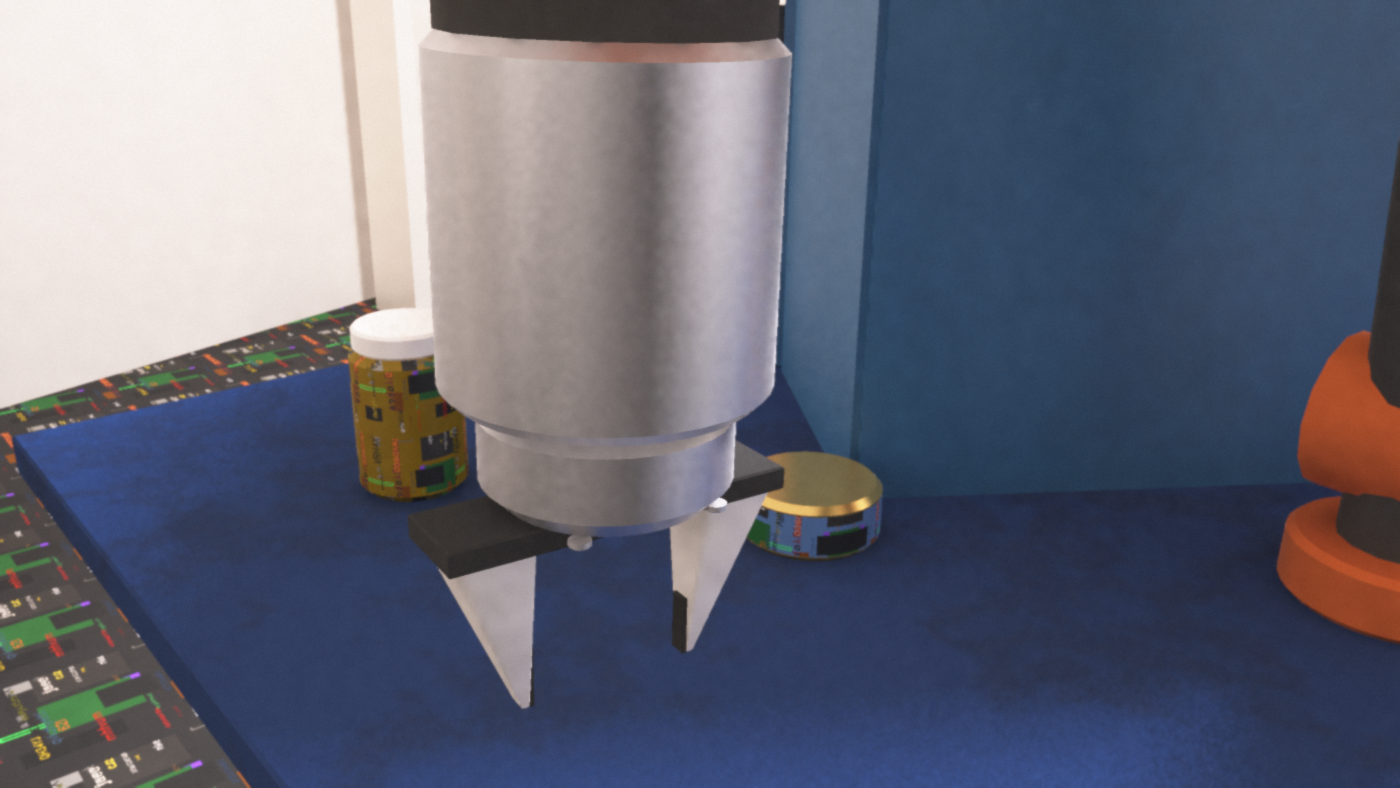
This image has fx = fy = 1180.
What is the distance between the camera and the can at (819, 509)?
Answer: 26.0 in
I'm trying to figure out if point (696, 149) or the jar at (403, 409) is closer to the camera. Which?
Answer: point (696, 149)
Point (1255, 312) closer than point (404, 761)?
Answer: no
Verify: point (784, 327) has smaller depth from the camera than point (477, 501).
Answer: no
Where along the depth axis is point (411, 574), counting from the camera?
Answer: 25.8 in
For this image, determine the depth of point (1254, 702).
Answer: 21.8 in
